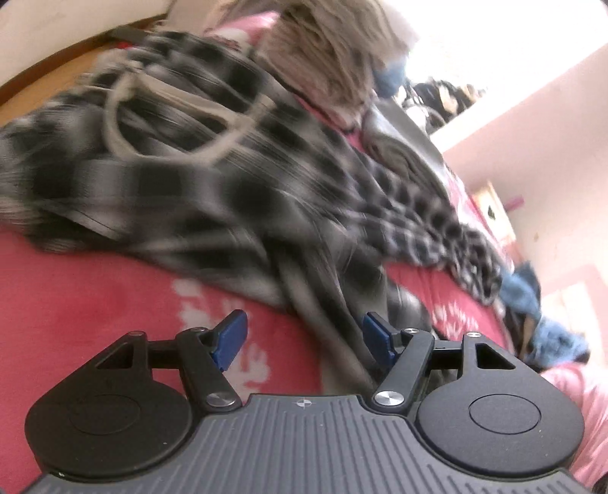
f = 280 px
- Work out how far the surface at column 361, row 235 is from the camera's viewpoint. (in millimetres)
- 266 millimetres.
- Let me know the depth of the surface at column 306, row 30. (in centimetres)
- 28.6 centimetres.
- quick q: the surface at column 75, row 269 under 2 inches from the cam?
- No.
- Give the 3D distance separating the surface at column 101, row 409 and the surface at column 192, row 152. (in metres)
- 0.166 metres.
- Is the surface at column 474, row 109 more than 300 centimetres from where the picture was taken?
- No.
